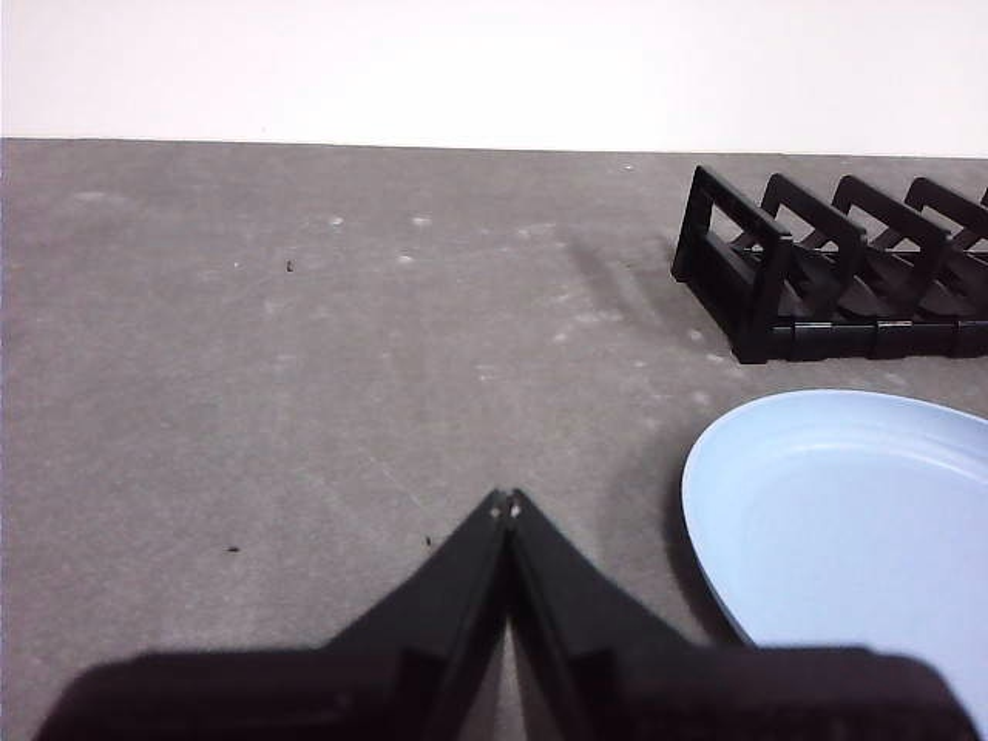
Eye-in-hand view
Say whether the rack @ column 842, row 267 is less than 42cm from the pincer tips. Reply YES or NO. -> YES
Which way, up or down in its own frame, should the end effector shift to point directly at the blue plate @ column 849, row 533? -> down
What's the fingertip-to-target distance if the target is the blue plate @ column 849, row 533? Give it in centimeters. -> 21.1cm
